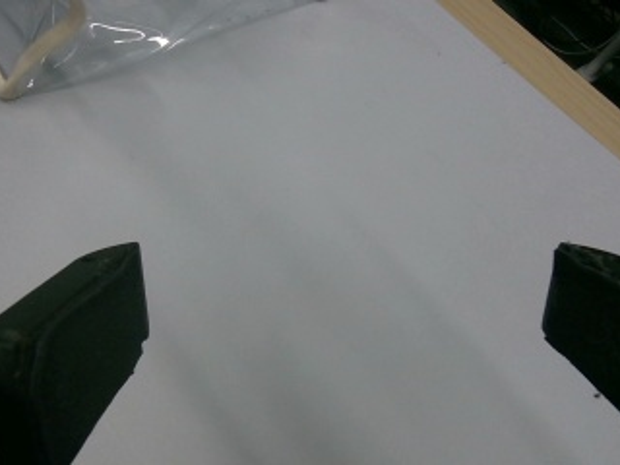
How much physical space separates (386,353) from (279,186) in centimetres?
11.1

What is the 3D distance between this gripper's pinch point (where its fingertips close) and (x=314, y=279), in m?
0.12

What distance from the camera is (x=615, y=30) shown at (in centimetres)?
148.9

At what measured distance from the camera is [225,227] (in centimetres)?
23.1

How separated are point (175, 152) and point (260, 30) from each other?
4.95 inches

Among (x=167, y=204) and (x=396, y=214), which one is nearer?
(x=167, y=204)

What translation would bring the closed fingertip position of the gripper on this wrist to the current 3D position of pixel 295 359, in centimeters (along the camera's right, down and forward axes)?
(-1.6, 5.6, 9.6)

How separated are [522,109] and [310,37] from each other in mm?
173

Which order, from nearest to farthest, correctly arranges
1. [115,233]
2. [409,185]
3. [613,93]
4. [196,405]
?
[196,405] → [115,233] → [409,185] → [613,93]

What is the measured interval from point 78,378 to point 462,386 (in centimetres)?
20.2

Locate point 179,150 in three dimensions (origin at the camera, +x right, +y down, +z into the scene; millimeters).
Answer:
(-77, -48, 247)

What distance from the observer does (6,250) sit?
0.20 m

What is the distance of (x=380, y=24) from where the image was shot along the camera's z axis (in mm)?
339

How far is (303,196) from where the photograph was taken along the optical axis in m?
0.25

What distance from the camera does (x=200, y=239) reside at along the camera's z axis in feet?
0.74

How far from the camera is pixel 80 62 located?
10.24 inches

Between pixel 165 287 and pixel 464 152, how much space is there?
0.22 metres

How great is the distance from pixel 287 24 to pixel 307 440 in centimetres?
28.2

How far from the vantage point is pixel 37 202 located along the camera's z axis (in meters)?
0.22

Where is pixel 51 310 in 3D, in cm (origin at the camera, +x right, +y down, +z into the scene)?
(-3.7, 1.1, 6.0)

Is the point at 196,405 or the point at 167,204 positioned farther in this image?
the point at 167,204

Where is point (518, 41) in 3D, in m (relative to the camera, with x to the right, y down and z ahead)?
(0.200, -0.183, 0.402)

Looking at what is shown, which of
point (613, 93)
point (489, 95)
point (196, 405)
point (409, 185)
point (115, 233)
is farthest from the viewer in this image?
point (613, 93)

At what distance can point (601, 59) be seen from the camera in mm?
1372

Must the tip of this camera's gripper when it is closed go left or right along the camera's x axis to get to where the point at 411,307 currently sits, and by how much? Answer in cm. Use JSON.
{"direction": "right", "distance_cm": 4.8}

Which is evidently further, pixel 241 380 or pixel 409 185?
pixel 409 185

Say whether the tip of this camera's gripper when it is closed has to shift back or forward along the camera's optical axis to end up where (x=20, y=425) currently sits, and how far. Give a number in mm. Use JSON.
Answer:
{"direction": "back", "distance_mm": 57}
